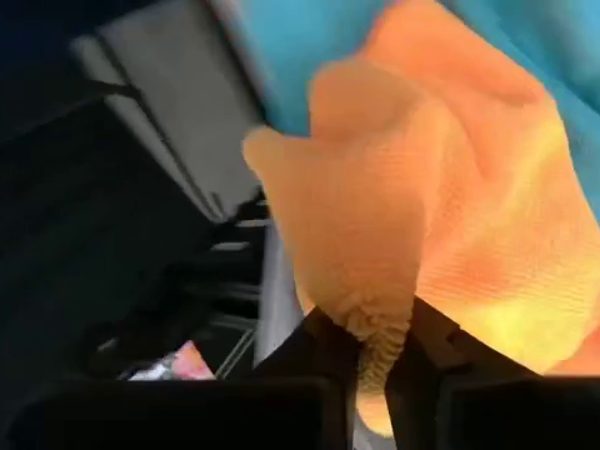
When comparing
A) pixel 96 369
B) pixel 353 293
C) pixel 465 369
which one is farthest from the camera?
pixel 96 369

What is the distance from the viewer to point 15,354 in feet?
1.217

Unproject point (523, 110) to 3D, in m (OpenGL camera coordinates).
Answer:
(0.078, 0.040, -0.136)

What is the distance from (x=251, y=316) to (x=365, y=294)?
384 millimetres

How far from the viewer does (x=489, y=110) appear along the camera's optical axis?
134 millimetres

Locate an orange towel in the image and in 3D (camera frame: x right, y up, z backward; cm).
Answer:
(461,238), at (4.7, -0.4, -11.5)

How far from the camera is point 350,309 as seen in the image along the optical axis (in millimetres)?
83

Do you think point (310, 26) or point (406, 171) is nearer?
point (406, 171)

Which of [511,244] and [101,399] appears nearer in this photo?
[101,399]

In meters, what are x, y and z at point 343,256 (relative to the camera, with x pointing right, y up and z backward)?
(0.009, -0.007, -0.086)

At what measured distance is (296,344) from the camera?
7.0 cm

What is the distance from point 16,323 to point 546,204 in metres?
0.421

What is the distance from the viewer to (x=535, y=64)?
6.28 inches

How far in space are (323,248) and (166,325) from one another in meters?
0.416

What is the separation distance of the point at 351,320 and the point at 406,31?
12.1 cm

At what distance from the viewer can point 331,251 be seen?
87mm

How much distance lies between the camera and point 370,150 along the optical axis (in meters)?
0.089

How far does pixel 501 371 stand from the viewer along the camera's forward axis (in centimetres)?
5.8
